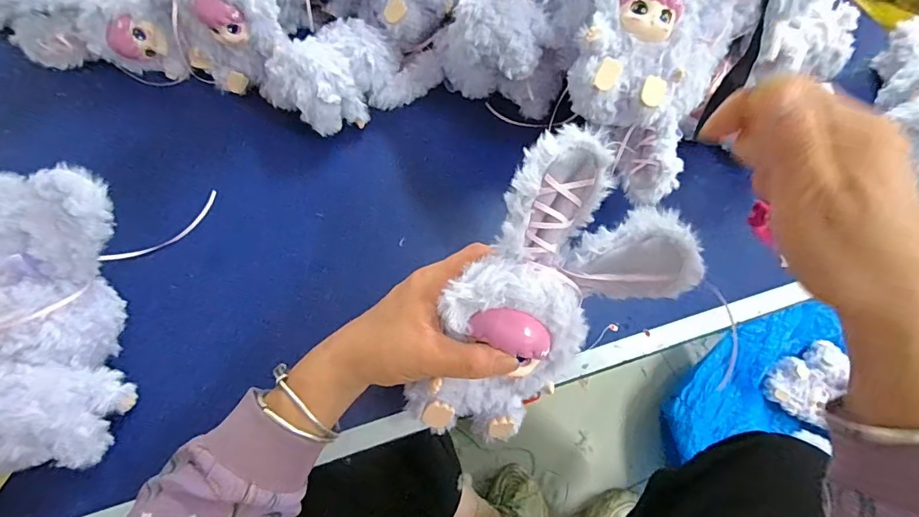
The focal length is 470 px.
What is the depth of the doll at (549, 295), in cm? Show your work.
Edge pixels: (426, 424), (671, 209)
Real span ≈ 22.9 cm
Apparent span = sqrt((671 - 426)^2 + (424 - 209)^2) = 326 px
Depth = focal length * real span / apparent span = 470 * 22.9 / 326 = 33.0 cm
